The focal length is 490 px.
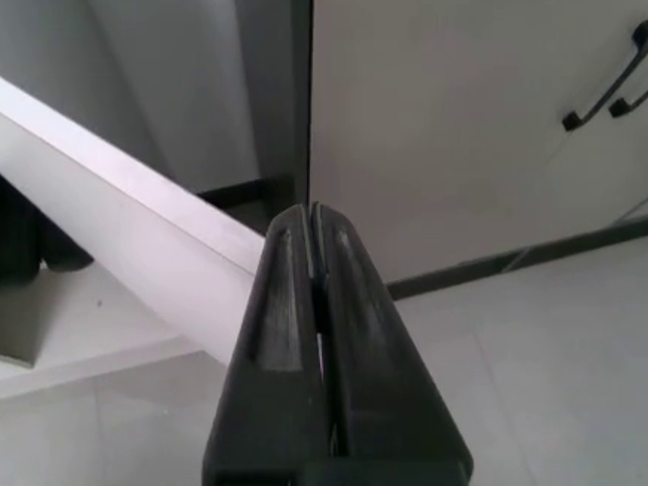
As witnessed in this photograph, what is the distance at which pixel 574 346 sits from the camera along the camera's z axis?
0.986 metres

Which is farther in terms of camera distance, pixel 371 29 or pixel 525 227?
pixel 525 227

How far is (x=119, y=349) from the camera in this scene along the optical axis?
0.766m

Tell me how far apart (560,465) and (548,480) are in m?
0.035

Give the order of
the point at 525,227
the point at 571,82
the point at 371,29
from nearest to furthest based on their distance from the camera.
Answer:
1. the point at 371,29
2. the point at 571,82
3. the point at 525,227

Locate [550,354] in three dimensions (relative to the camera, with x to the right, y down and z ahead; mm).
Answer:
(433, 214, 978)

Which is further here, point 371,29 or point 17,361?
point 17,361

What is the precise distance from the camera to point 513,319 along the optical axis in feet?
3.273

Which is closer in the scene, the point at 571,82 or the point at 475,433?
the point at 571,82

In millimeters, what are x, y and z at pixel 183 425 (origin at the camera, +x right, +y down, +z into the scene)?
(-258, 334, 863)

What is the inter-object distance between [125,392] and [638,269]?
1053 millimetres

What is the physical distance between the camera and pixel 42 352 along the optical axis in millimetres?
763

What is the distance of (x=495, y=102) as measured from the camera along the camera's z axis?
15.45 inches

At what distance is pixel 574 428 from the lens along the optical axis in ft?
3.052

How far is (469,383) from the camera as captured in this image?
946mm

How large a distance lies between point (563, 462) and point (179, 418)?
700 mm

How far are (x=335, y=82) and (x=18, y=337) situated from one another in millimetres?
750

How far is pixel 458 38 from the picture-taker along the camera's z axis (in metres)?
0.312

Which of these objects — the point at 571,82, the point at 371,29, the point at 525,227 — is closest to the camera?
the point at 371,29

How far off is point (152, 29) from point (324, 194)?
13.17 inches

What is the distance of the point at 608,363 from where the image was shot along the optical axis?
0.979m

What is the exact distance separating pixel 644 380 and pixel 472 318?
33.1 centimetres

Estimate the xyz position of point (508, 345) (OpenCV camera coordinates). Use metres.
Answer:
(0.355, 0.198, 0.978)
